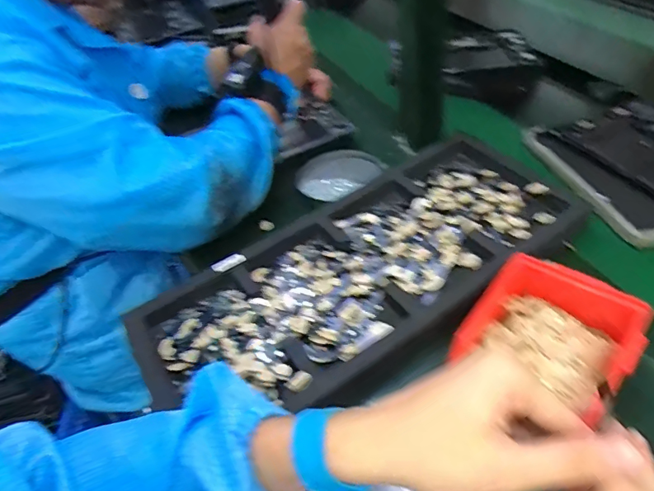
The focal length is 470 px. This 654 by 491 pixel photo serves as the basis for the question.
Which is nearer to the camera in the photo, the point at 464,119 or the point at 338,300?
the point at 338,300

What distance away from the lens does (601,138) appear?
2.060ft

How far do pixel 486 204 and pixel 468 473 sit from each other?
379 millimetres

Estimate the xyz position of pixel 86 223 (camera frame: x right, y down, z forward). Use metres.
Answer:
(-0.253, -0.023, 0.538)

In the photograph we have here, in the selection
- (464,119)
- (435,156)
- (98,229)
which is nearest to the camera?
(98,229)

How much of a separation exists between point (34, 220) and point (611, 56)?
55.63 inches

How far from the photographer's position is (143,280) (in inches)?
26.60

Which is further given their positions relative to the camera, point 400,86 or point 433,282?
point 400,86

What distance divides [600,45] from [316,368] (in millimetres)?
1313

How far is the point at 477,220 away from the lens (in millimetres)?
533

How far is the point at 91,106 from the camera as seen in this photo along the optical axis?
0.515 m

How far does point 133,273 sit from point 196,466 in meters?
0.439

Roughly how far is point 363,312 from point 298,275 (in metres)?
0.089

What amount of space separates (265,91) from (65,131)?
10.83 inches

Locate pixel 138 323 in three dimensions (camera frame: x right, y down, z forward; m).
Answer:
(-0.195, 0.083, 0.520)

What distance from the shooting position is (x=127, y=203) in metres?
0.524

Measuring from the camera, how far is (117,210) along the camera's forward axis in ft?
1.733

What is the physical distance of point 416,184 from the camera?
602 mm

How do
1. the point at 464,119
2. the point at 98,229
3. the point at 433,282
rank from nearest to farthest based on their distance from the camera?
the point at 433,282, the point at 98,229, the point at 464,119

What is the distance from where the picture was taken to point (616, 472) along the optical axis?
21.1 centimetres

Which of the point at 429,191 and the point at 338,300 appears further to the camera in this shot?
the point at 429,191

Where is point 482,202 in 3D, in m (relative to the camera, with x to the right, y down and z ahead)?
(0.189, -0.052, 0.553)

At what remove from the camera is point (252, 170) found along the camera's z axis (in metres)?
0.578
